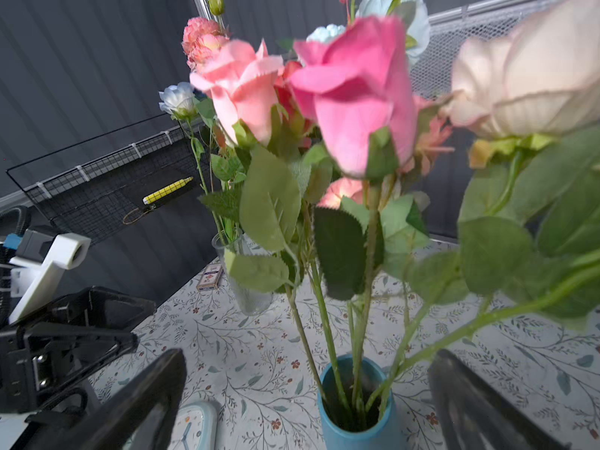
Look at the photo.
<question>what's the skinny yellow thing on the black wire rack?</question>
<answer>It looks like a yellow pen or marker with dark markings along it.</answer>
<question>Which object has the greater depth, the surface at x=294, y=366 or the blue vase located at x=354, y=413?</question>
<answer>the surface at x=294, y=366</answer>
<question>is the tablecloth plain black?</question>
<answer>No, it's a pale cloth with a floral and leaf print.</answer>
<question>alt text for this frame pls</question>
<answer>Wrist camera view of pink and cream roses with green leaves on a table, with a black robot gripper at the left.</answer>
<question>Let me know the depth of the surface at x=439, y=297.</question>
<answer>0.170 m</answer>
